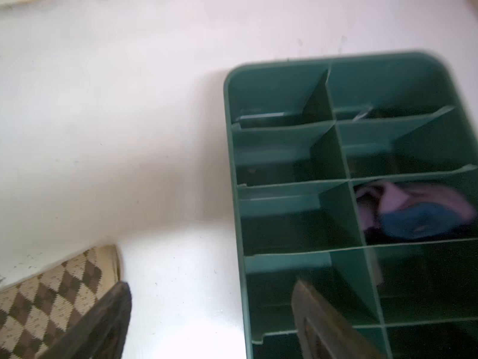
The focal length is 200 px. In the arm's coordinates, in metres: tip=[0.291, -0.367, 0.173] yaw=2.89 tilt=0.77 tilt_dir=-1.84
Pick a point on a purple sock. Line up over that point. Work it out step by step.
Purple sock: at (410, 208)
Going straight down, the gripper lands at: (208, 264)
Gap right in the picture ≈ 0.184 m
Gap up in the picture ≈ 0.050 m
Picture right, in the arm's axes = (cos(yaw), sin(yaw)) = (cos(2.89), sin(2.89)) = (-0.969, 0.249)
Picture up, in the arm's axes = (-sin(yaw), cos(yaw)) = (-0.249, -0.969)
Move = gap right × picture right + gap up × picture up = 0.184 × (-0.969, 0.249) + 0.050 × (-0.249, -0.969) = (-0.191, -0.003) m
Goal = tip + move = (0.291, -0.367) + (-0.191, -0.003) = (0.100, -0.370) m
Distance to move = √((-0.191)² + (-0.003)²) = 0.191 m
Lined up before the move (within 0.02 m)? 0.191 ≥ 0.02, so no
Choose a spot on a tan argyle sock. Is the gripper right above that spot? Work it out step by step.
Tan argyle sock: at (19, 310)
Going straight down, the gripper lands at: (208, 264)
Gap right in the picture ≈ -0.218 m
Gap up in the picture ≈ -0.046 m
Picture right, in the arm's axes = (cos(yaw), sin(yaw)) = (cos(2.89), sin(2.89)) = (-0.969, 0.249)
Picture up, in the arm's axes = (-sin(yaw), cos(yaw)) = (-0.249, -0.969)
Move = gap right × picture right + gap up × picture up = -0.218 × (-0.969, 0.249) + (-0.046) × (-0.249, -0.969) = (0.223, -0.010) m
Goal = tip + move = (0.291, -0.367) + (0.223, -0.010) = (0.514, -0.377) m
Distance to move = √(0.223² + (-0.010)²) = 0.223 m
Lined up (within 0.02 m)? 0.223 ≥ 0.02, so no
